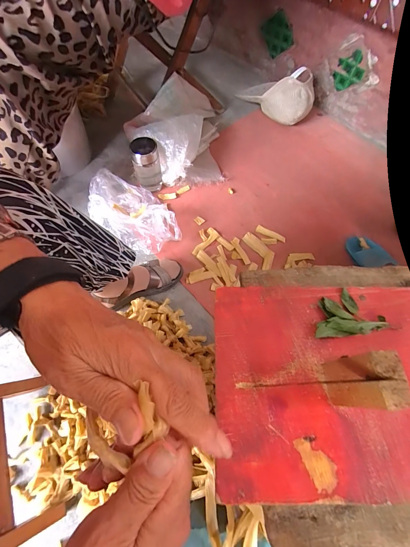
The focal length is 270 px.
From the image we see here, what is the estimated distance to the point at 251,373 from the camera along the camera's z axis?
0.230 meters

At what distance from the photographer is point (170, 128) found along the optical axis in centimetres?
74.6

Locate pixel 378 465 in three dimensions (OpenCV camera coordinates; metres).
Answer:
(0.131, 0.146, 0.204)

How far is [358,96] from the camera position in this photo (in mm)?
915

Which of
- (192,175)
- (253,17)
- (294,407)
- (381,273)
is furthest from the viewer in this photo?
(253,17)

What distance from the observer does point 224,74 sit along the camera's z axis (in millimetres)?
1083

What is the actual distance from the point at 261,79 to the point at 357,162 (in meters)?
0.495

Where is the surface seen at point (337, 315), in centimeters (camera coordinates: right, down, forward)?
(12.0, 3.8, 24.5)

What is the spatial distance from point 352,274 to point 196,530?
0.522m

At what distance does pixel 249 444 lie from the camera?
8.20 inches

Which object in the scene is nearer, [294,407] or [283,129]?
[294,407]

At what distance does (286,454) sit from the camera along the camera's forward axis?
207mm

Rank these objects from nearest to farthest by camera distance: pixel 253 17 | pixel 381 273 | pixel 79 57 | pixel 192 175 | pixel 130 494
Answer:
pixel 130 494, pixel 381 273, pixel 79 57, pixel 192 175, pixel 253 17

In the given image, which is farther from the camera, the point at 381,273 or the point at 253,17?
the point at 253,17

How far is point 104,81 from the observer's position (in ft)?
3.151

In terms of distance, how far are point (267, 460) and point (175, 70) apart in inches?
34.65

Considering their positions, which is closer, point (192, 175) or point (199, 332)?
point (199, 332)

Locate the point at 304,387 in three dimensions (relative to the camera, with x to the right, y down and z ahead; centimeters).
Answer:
(8.3, 9.6, 22.6)

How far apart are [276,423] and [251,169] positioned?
2.713ft

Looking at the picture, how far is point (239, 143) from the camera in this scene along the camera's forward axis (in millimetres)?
935

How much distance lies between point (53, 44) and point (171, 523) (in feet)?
2.154

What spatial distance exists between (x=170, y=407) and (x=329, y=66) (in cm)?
117.1

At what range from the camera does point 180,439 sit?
6.69 inches
